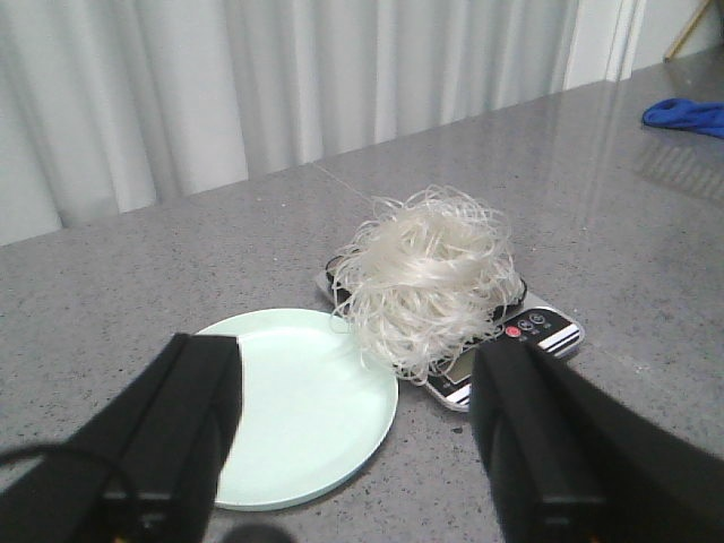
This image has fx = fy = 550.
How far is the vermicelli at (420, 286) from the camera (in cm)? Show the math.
Real size ≈ 15.1 cm
Edge pixels: (367, 355), (483, 206)
Apparent size = √((483 - 367)² + (355 - 206)²) = 189 px
Distance from the camera = focal length × real size / apparent size = 550 × 15.1 / 189 = 43.9 cm
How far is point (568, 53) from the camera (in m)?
1.049
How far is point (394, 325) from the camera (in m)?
0.402
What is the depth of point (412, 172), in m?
0.766
